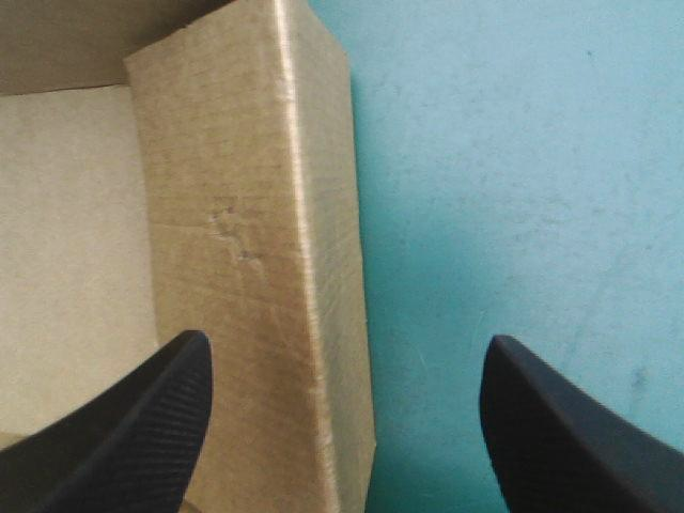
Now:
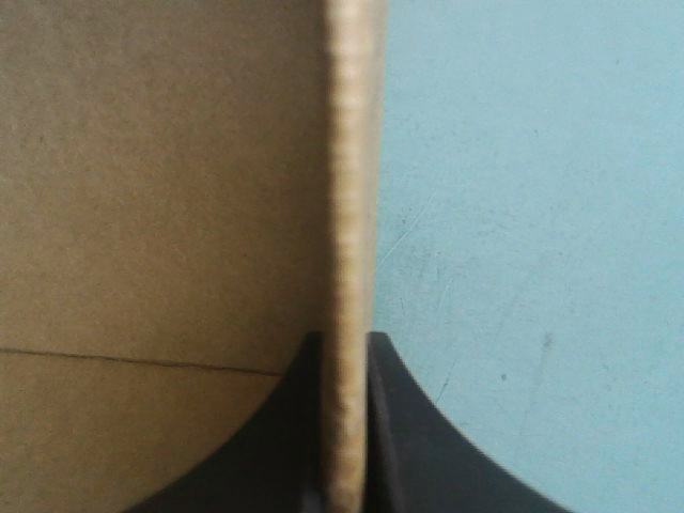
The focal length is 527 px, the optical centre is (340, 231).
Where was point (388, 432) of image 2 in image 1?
on the gripper
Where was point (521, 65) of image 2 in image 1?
out of view
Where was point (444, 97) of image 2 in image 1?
[434, 35]
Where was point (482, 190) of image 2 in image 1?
[513, 172]
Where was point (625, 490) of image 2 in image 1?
out of view
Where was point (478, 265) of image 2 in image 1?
[520, 286]
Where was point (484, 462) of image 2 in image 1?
on the gripper
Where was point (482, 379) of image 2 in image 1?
hidden
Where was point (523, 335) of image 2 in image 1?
[600, 375]
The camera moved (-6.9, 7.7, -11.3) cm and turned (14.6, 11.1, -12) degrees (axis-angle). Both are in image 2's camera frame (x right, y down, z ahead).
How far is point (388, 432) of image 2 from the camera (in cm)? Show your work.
Same point in image 1: it moves with the camera, so can't triangulate
Estimated depth ≈ 8.0 cm
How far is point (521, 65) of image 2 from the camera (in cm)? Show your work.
Same point in image 1: out of view, so can't triangulate
Estimated depth ≈ 39.0 cm
